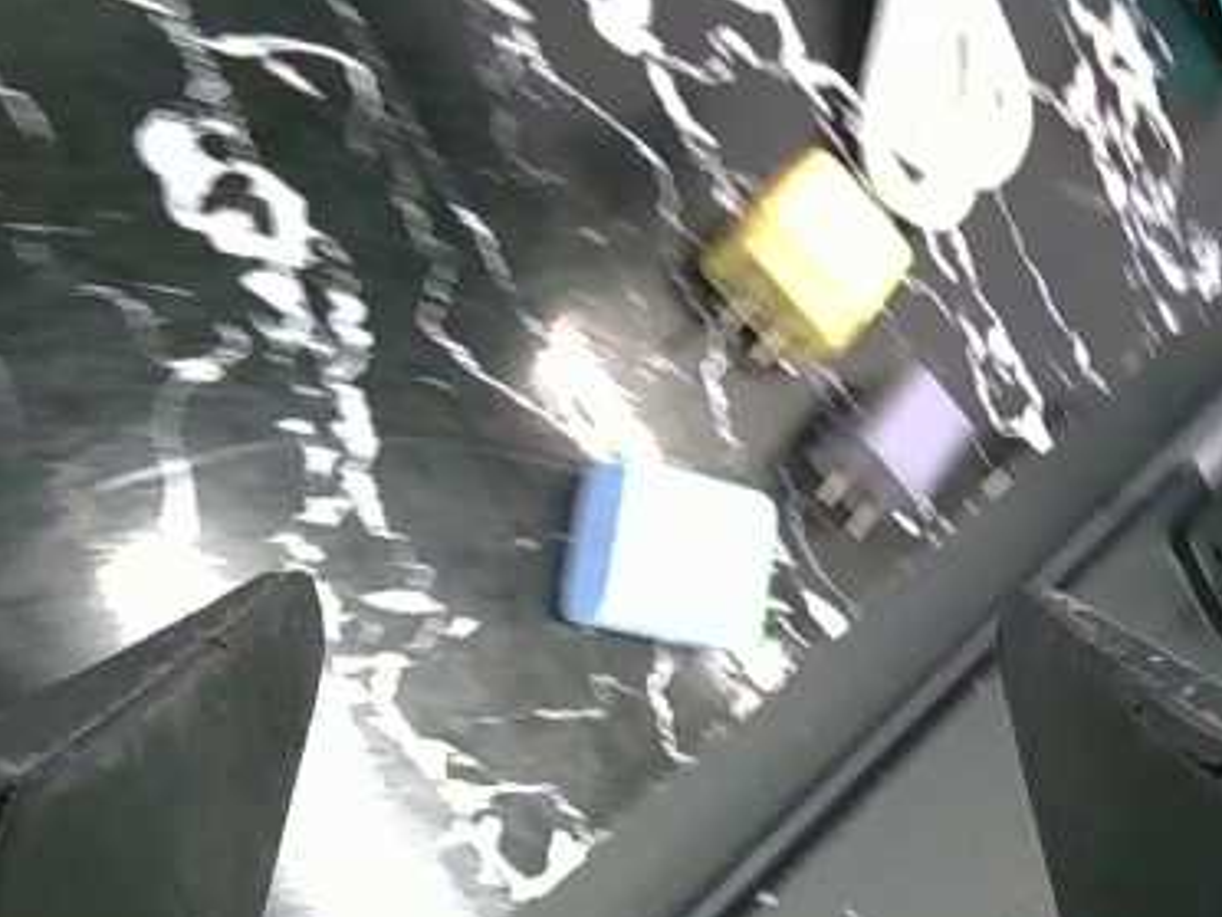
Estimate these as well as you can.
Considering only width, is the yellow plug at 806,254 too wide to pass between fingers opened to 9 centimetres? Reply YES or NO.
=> NO
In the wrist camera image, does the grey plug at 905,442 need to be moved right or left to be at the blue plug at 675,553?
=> left
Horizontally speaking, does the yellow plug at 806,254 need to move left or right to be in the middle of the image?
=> left
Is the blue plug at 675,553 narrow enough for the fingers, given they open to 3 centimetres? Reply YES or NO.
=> NO
